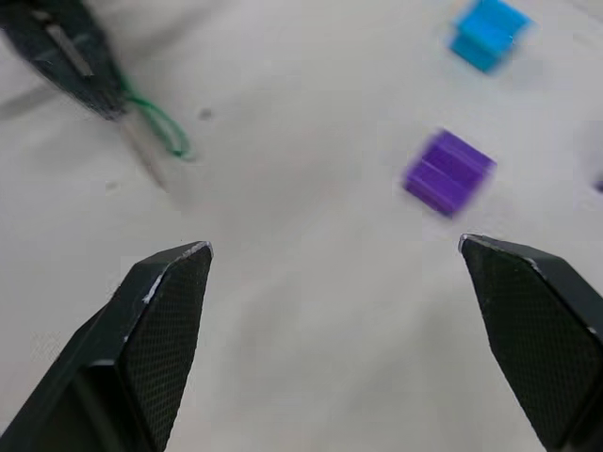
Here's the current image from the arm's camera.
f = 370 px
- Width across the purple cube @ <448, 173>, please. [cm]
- 2.8cm
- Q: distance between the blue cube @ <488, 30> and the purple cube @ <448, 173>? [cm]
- 9.9cm
